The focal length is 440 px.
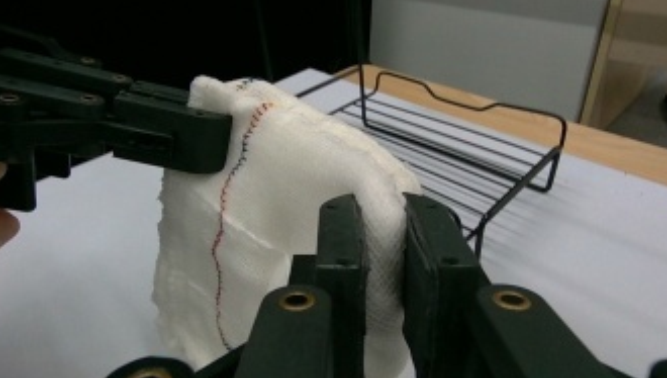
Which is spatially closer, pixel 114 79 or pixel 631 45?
pixel 114 79

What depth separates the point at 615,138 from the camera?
0.432 metres

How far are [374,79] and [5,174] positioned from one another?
506mm

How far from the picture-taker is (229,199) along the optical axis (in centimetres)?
16.1

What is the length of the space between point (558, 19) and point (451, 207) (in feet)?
3.989

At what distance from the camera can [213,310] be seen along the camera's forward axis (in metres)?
0.179

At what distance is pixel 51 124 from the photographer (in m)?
0.140

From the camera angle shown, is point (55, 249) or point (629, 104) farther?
point (629, 104)

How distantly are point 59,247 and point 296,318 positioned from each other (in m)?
0.359

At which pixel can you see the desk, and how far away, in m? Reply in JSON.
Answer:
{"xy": [623, 263], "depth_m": 0.279}

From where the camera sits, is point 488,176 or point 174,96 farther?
point 488,176

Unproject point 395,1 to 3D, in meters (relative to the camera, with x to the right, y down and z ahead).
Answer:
(0.236, -0.715, 1.686)

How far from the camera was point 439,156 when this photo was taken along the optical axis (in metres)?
0.405

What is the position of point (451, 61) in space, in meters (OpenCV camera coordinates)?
(0.436, -0.469, 1.624)

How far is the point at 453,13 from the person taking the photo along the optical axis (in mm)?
1530

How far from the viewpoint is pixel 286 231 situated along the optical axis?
14.1 centimetres

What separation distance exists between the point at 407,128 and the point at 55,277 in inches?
13.20

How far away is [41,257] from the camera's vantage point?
34.3cm

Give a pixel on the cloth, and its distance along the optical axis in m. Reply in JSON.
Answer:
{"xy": [279, 191], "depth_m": 0.141}
